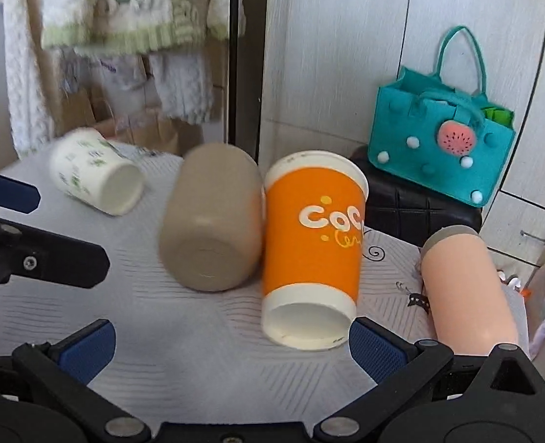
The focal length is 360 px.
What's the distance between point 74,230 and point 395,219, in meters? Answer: 0.65 m
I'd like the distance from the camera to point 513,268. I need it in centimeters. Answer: 97 cm
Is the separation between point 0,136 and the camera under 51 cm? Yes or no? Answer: no
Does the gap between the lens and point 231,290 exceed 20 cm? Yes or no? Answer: yes
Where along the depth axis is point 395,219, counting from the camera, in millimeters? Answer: 772 mm
